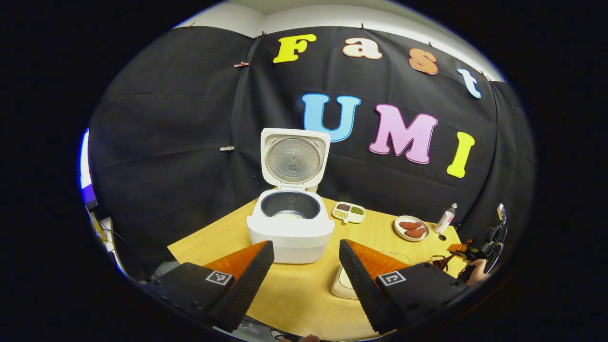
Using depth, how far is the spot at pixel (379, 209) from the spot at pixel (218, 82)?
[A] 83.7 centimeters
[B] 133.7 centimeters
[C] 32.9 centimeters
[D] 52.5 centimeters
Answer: B
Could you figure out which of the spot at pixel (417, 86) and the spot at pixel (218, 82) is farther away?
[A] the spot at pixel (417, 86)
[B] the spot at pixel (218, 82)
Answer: B
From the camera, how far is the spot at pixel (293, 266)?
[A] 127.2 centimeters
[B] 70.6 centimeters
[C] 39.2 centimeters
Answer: C
